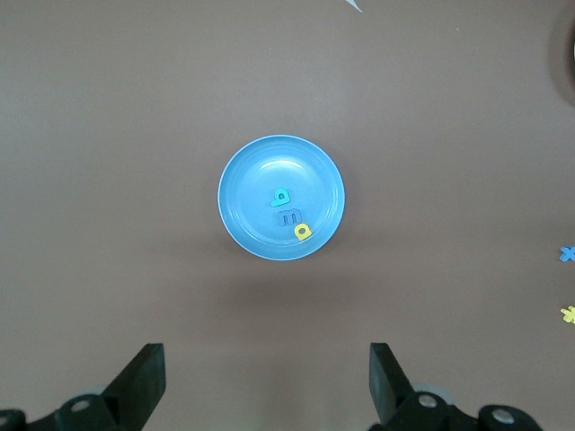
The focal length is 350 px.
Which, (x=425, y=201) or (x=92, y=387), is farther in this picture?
(x=92, y=387)

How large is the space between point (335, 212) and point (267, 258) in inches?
5.15

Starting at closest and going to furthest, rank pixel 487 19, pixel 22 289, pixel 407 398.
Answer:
pixel 407 398, pixel 487 19, pixel 22 289

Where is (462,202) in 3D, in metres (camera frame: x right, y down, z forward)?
(0.281, -0.028, 0.566)

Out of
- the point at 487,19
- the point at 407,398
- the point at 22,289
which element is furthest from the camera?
the point at 22,289

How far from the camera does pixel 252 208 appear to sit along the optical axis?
1.841 ft

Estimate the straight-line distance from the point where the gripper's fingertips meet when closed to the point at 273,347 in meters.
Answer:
0.47

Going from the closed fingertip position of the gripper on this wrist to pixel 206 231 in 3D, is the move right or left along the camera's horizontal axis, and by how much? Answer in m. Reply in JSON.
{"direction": "left", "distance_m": 0.129}

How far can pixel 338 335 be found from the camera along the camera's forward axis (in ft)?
1.99

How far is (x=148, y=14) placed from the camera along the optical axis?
0.52 meters

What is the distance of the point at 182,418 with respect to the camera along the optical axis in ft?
2.08

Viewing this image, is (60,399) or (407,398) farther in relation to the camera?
(60,399)

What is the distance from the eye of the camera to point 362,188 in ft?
1.85

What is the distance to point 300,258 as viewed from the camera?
58.2 centimetres

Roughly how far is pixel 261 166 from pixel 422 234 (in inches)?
11.29

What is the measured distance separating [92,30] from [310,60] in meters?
0.34

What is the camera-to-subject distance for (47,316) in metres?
0.60

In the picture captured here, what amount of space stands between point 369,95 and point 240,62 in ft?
0.67

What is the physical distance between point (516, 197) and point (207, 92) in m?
0.52

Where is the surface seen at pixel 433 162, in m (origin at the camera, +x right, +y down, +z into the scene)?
(0.229, -0.092, 0.555)

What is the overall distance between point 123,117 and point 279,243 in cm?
31.8

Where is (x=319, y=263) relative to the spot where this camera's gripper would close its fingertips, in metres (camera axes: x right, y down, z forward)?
(0.059, 0.012, 0.420)

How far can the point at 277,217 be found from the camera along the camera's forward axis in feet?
1.85

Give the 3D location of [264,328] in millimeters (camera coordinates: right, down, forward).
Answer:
(-45, 189, 604)

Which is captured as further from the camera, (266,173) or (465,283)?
(465,283)

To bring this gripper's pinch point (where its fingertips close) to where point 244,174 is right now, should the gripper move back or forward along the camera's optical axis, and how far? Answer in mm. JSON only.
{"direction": "forward", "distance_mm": 388}

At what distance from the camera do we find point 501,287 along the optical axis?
0.59 meters
